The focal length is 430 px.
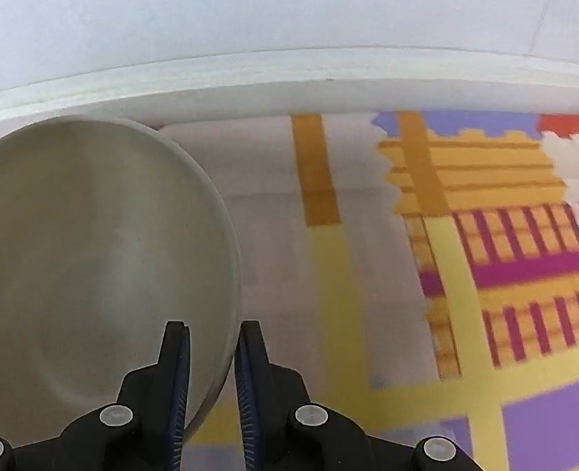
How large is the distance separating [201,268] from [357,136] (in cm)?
20.4

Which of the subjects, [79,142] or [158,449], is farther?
[79,142]

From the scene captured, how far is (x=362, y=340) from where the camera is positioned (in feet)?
0.793

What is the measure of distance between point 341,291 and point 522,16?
10.30 inches

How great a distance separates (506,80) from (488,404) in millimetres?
254

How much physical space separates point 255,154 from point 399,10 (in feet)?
0.491

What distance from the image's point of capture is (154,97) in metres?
0.285

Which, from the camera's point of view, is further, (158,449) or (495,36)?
(495,36)

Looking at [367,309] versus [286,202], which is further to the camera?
[286,202]

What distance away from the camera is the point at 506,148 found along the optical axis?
1.052ft

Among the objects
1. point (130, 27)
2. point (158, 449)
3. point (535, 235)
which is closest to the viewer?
point (158, 449)

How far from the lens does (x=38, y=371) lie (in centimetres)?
13.8

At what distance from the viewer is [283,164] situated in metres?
0.297

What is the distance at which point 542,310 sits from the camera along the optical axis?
0.835ft

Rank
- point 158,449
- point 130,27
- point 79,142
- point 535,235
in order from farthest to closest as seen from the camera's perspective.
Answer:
point 535,235
point 130,27
point 79,142
point 158,449

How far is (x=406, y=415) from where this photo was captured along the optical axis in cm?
22.0

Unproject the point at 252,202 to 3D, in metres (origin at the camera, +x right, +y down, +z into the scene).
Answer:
(-0.024, -0.022, 0.283)

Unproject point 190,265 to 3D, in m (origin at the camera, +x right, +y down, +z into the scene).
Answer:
(-0.035, 0.011, 0.146)

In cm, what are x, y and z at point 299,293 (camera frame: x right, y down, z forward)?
(0.7, 3.5, 25.4)

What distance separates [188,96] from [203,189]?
0.194 metres

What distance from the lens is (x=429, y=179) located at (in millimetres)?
301

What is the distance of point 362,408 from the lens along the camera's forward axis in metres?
0.221

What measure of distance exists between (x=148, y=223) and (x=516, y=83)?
1.075 ft
